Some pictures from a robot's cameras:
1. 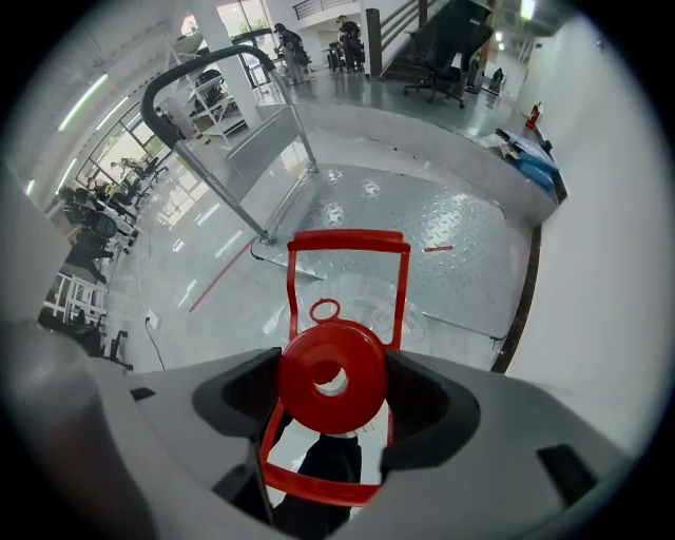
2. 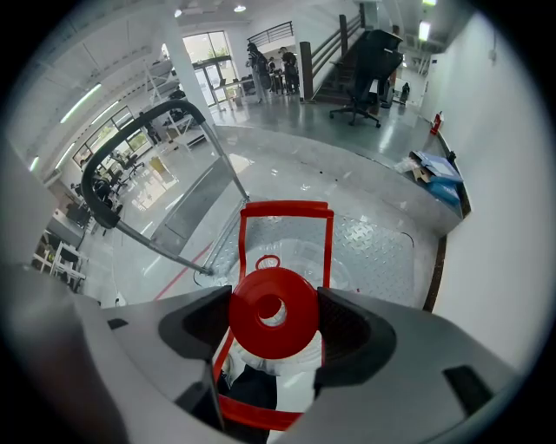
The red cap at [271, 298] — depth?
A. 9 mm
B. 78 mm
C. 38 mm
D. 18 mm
B.
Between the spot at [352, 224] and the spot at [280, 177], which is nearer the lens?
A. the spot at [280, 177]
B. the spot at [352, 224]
B.
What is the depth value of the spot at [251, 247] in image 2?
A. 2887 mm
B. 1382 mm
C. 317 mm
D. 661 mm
D.
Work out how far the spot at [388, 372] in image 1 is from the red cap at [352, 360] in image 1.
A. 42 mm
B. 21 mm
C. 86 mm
B.
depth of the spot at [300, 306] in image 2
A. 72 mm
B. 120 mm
A.
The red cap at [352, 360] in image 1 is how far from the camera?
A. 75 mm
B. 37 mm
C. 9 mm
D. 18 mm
A.
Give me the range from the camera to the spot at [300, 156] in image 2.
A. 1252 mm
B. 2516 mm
A.
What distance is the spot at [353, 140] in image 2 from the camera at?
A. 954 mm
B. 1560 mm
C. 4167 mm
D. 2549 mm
A.
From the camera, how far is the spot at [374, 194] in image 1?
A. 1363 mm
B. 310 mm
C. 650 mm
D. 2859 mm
C.
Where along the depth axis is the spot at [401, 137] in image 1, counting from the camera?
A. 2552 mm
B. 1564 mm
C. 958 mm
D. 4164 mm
C.
